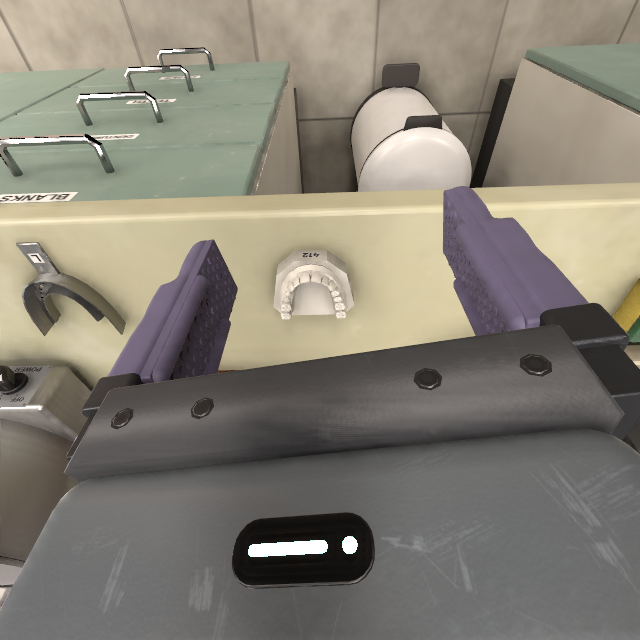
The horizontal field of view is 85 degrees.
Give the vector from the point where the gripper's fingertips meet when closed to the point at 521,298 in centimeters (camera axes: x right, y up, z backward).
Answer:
(4.5, -2.7, 6.6)

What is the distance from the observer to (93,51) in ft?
2.931

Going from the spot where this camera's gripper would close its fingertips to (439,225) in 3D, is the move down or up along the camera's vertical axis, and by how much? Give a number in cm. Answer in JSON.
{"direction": "up", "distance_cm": 4.6}

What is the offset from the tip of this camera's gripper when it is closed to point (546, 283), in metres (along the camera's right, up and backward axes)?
(0.051, -0.024, 0.066)

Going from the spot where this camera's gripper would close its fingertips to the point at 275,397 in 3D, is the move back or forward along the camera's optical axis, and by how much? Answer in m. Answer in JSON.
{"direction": "back", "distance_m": 0.084}

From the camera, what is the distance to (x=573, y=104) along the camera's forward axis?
655 millimetres

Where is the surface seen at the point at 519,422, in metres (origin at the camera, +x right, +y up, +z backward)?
(0.030, -0.015, -0.052)

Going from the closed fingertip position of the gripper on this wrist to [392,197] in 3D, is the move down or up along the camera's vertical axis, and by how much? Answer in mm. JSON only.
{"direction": "up", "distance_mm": 70}

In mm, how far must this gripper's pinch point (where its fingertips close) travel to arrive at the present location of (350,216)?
142

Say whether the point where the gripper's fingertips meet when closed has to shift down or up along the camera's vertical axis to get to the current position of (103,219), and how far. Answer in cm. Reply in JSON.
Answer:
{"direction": "up", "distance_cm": 5.0}

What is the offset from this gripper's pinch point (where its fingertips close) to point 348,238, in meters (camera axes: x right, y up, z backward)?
(0.020, 0.037, -0.146)

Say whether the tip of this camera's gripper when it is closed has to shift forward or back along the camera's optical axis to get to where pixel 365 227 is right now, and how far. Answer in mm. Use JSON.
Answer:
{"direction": "forward", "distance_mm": 138}

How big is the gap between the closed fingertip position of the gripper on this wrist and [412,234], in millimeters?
166

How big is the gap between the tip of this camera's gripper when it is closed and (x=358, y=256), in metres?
0.164

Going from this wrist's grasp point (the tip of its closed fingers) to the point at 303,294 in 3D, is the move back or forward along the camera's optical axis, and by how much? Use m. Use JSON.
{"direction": "forward", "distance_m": 0.171}

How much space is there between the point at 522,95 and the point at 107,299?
3.246 feet

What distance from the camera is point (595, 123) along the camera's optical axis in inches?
23.71

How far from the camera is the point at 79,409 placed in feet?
1.420

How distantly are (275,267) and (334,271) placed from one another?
57 millimetres
